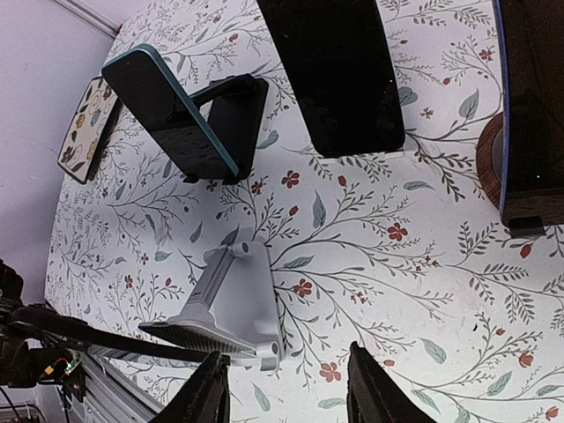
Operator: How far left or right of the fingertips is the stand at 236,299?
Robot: 0.043 m left
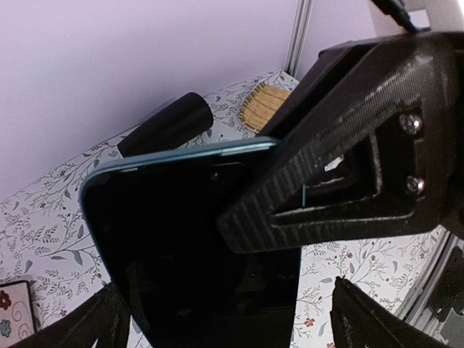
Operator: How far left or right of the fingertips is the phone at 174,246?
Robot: 0.018 m left
